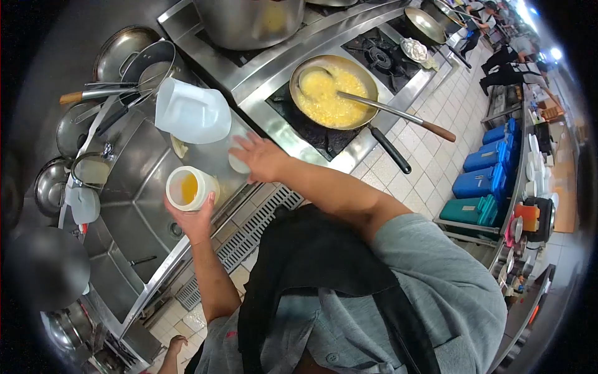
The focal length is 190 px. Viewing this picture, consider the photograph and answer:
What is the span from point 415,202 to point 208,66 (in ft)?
5.437

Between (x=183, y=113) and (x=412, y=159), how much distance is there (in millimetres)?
1628

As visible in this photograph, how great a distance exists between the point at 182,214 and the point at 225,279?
18.0 centimetres

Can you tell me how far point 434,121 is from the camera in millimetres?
1480

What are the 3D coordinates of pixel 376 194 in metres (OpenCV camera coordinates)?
(0.130, 0.011, 0.303)

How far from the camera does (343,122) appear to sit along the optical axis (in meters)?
0.555

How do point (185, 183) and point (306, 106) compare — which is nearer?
point (185, 183)

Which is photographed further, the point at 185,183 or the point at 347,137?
the point at 347,137

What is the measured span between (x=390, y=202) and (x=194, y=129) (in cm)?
45.4

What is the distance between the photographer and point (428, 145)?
58.09 inches

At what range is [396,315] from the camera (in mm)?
133

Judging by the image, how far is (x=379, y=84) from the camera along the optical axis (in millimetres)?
614

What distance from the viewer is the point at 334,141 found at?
1.972 feet

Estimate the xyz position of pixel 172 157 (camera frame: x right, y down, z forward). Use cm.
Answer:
(-64.2, -15.5, 81.3)

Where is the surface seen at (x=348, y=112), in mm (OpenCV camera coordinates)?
(156, -237, 560)

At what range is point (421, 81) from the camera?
0.675 meters

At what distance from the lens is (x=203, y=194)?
35.2 centimetres

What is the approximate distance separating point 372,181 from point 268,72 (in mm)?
1154

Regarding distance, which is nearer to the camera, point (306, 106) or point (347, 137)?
point (306, 106)

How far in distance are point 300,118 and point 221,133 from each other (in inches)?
10.10

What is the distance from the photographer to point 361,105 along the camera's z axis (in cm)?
56.1
